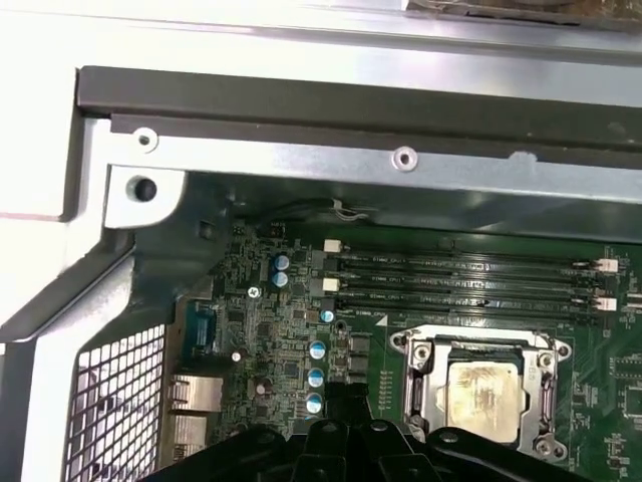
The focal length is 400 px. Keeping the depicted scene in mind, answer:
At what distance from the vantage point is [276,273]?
22.3 centimetres

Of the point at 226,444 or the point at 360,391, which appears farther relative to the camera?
the point at 360,391

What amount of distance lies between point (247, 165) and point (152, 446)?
0.159m

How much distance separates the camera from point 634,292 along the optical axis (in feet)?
0.739

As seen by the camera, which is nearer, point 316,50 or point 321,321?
point 321,321

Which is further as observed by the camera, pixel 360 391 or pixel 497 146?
pixel 360 391

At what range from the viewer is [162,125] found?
3.00 inches

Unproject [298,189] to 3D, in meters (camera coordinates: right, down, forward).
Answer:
(-0.007, -0.021, 0.147)

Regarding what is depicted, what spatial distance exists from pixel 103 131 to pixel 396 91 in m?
0.057

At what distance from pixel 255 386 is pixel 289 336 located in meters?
0.032

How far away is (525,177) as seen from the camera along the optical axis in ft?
0.250

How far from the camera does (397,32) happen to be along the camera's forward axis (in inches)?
10.05

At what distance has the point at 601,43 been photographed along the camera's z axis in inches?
10.16

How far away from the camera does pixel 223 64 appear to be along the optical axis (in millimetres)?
251

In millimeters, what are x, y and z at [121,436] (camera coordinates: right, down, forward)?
(-73, 71, 147)

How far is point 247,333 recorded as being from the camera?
0.726 ft

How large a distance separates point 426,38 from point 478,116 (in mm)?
214
